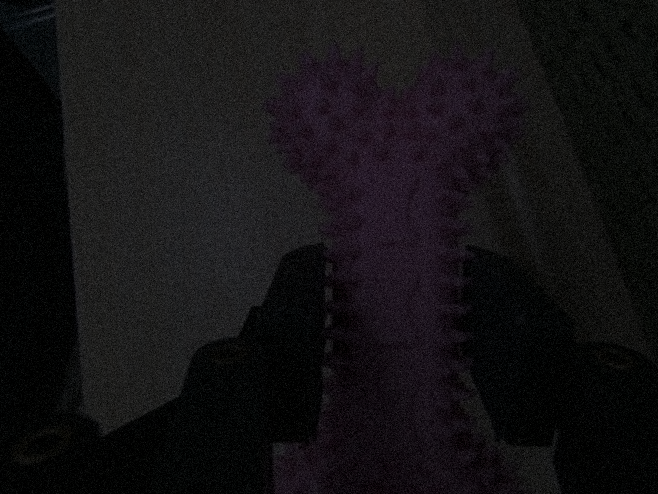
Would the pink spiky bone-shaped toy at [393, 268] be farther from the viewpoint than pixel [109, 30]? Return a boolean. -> false
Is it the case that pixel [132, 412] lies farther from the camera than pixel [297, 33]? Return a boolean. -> false
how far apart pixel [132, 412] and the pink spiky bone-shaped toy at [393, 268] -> 6.9 inches
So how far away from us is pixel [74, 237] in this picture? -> 9.0 inches
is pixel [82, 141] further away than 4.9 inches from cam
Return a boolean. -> true
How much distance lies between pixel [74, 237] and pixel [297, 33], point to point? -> 6.0 inches
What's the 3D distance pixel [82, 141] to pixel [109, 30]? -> 2.7 inches
